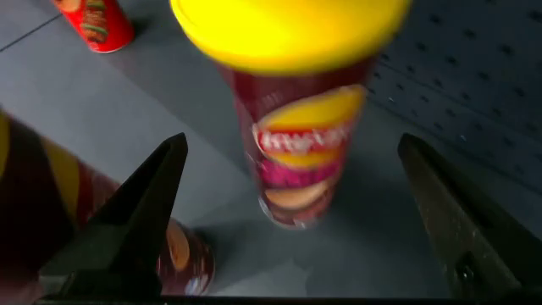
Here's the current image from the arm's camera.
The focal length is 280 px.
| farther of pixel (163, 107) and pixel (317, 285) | Pixel (163, 107) |
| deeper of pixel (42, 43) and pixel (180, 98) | Pixel (42, 43) |
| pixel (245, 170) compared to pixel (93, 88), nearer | Pixel (245, 170) |
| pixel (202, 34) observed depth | 7.1cm |
